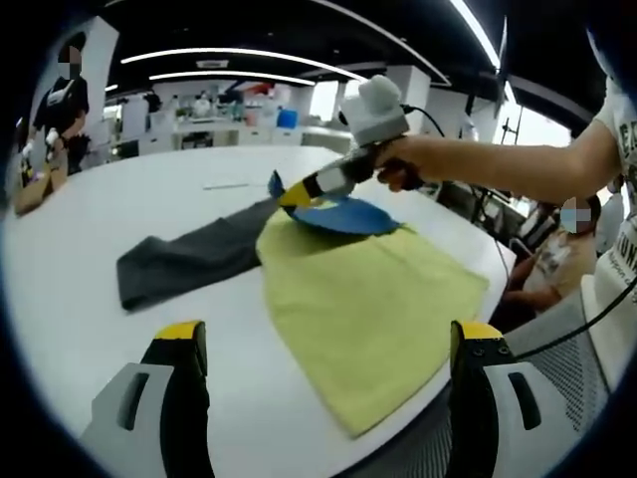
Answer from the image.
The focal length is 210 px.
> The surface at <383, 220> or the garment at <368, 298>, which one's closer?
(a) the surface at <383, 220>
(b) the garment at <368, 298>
(b)
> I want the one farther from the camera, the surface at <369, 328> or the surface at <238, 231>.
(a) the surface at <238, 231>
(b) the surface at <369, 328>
(a)
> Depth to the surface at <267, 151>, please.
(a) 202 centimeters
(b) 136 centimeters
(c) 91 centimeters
(c)
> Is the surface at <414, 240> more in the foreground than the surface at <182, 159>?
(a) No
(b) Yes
(b)
